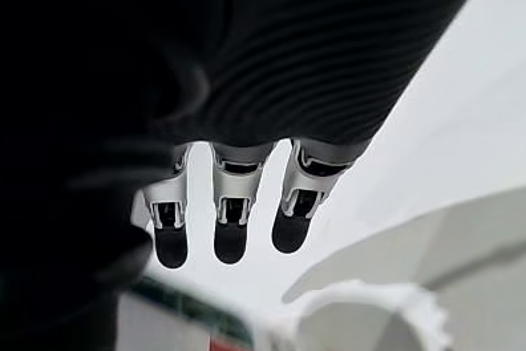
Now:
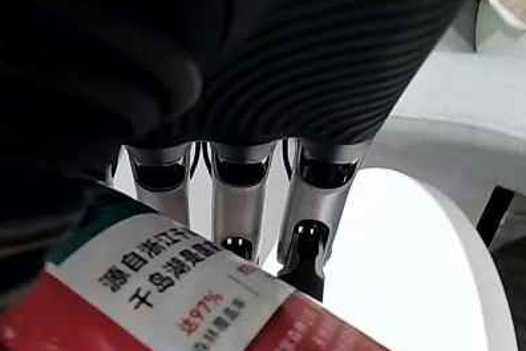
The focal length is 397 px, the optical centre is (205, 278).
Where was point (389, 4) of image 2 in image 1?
on the gripper
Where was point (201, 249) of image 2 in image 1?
moved
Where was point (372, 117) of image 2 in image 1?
on the gripper
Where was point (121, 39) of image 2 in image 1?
on the gripper
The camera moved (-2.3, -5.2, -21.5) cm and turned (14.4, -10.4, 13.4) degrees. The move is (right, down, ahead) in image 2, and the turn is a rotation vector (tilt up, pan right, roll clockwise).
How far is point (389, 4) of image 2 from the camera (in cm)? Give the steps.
Same point in image 1: it moves with the camera, so can't triangulate
Depth by eye ~ 5.3 cm
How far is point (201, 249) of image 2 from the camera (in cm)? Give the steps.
Same point in image 1: it moved, so can't triangulate
Depth by eye ~ 8.8 cm
